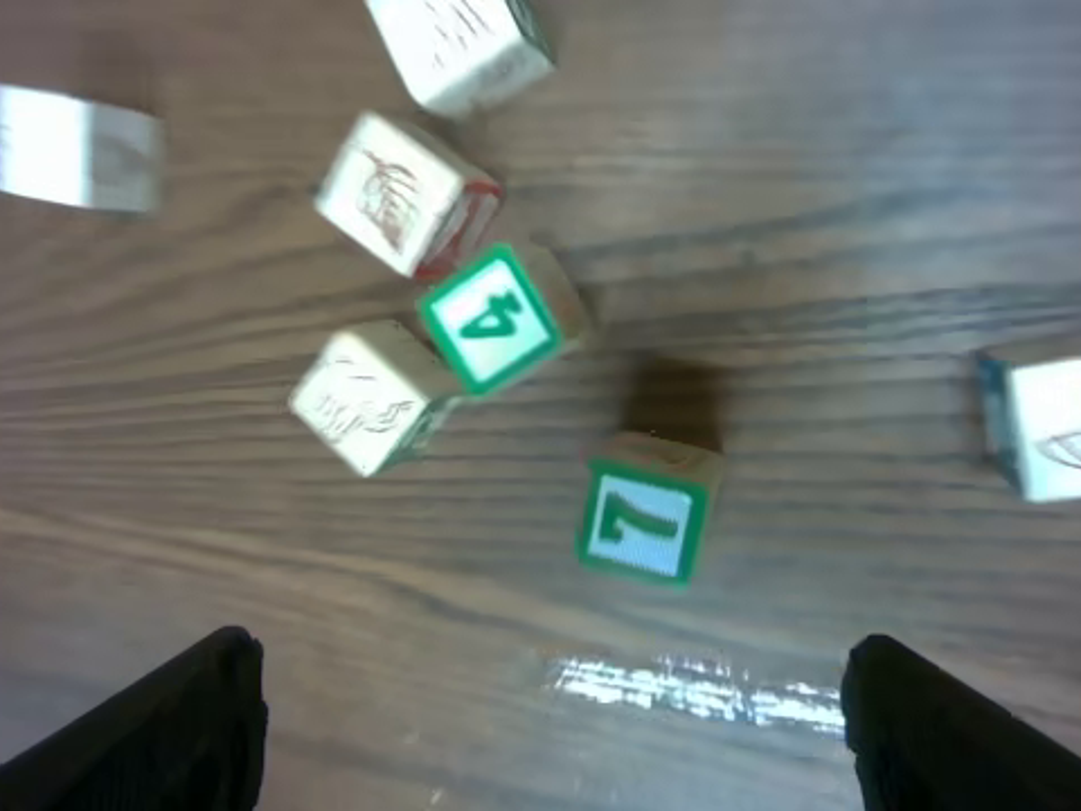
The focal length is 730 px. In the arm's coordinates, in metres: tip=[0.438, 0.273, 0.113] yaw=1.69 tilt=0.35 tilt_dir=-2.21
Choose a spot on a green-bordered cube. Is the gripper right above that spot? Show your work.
Green-bordered cube: at (656, 476)
Going straight down, the gripper lands at: (664, 486)
Gap right in the picture ≈ -0.003 m
Gap up in the picture ≈ 0.002 m
Picture right, in the arm's axes = (cos(yaw), sin(yaw)) = (cos(1.69), sin(1.69)) = (-0.119, 0.993)
Picture up, in the arm's axes = (-sin(yaw), cos(yaw)) = (-0.993, -0.119)
Move = gap right · picture right + gap up · picture up = -0.003 · (-0.119, 0.993) + 0.002 · (-0.993, -0.119) = (-0.002, -0.003) m
Target = tip + move = (0.438, 0.273) + (-0.002, -0.003) = (0.436, 0.270) m
Distance to move = √((-0.002)² + (-0.003)²) = 0.004 m
Lined up (within 0.02 m)? 0.004 < 0.02, so yes
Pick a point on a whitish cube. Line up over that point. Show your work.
Whitish cube: at (377, 397)
Going straight down, the gripper lands at: (664, 486)
Gap right in the picture ≈ -0.077 m
Gap up in the picture ≈ 0.017 m
Picture right, in the arm's axes = (cos(yaw), sin(yaw)) = (cos(1.69), sin(1.69)) = (-0.119, 0.993)
Picture up, in the arm's axes = (-sin(yaw), cos(yaw)) = (-0.993, -0.119)
Move = gap right · picture right + gap up · picture up = -0.077 · (-0.119, 0.993) + 0.017 · (-0.993, -0.119) = (-0.008, -0.078) m
Target = tip + move = (0.438, 0.273) + (-0.008, -0.078) = (0.430, 0.195) m
Distance to move = √((-0.008)² + (-0.078)²) = 0.078 m
Lined up to begin with (within 0.02 m)? 0.078 ≥ 0.02, so no
